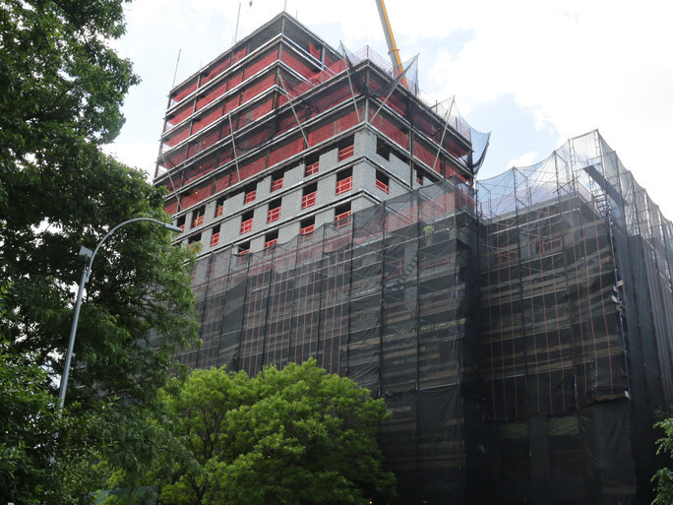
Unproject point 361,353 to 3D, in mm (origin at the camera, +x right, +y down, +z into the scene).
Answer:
(1145, 4690, 30885)

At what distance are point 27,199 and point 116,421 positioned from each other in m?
5.89

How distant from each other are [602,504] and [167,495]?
16261 millimetres

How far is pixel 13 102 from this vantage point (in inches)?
492

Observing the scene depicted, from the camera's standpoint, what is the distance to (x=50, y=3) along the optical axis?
40.9ft

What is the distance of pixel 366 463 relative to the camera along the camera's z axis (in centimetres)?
2593

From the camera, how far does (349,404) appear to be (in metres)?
27.0

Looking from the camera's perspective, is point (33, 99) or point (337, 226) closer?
point (33, 99)

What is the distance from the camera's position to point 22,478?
6288mm

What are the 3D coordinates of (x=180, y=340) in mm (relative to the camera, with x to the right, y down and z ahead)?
(-4522, 2545, 19245)

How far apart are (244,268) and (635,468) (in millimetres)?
24231

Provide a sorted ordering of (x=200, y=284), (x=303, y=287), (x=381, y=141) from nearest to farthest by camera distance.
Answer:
(x=303, y=287)
(x=200, y=284)
(x=381, y=141)

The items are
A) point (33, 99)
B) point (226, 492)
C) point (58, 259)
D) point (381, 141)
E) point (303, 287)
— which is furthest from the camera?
point (381, 141)

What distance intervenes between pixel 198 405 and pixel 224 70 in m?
52.4

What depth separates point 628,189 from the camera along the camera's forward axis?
101 feet

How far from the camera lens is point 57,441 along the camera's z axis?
6852 millimetres

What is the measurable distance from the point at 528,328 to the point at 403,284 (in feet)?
19.2

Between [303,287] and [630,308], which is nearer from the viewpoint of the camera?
[630,308]

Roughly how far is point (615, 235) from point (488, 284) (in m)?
5.67

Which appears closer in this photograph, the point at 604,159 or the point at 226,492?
the point at 226,492

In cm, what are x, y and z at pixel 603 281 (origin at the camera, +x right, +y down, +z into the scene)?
(1036, 114, 2657)

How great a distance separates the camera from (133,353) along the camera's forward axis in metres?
17.5

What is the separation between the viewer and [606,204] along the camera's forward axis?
93.0 feet
